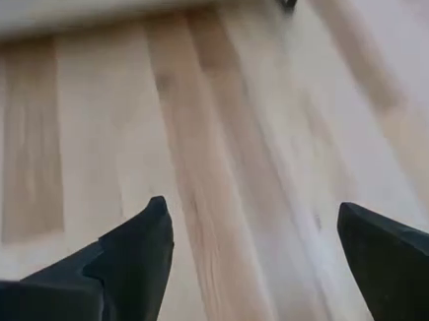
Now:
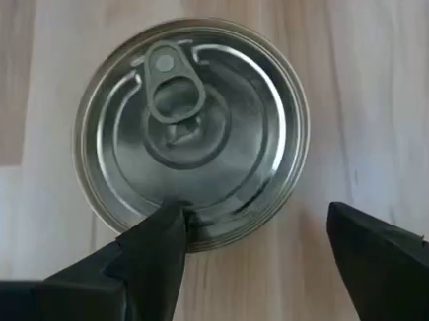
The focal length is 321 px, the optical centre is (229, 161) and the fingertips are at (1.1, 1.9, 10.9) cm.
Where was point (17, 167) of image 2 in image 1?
[60, 233]
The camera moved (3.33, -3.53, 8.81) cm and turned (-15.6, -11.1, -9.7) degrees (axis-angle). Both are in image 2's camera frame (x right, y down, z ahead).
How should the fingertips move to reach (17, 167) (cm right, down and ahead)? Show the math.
In image 1: (60, 233)
Lens distortion: small
Corrected for the turn = (60, 233) rotated by (15.6, 11.1, 9.7) degrees = (133, 121)
Parallax in x = 133 - 17 = 116 px
Pixels from centre = 133 - 229 = -96 px
Depth = (focal length * move right - pixels from centre * move ahead) / parallax = (321 * 3.33 - (-96) * 8.81) / 116 = (1068.93 - (-845.76)) / 116 = 1914.69 / 116 = 16.5 cm
Right of the camera = (x - centre x) * depth / focal length = (17 - 229) * 16.5 / 321 = -10.9 cm
Down from the camera = (y - centre y) * depth / focal length = (167 - 161) * 16.5 / 321 = 0.3 cm
From the fingertips = (right, down, depth) - fingertips = (-10.9, 0.3, 16.5) - (1.1, 1.9, 10.9) = (-12.0, -1.6, 5.6) cm
Between the fingers? no
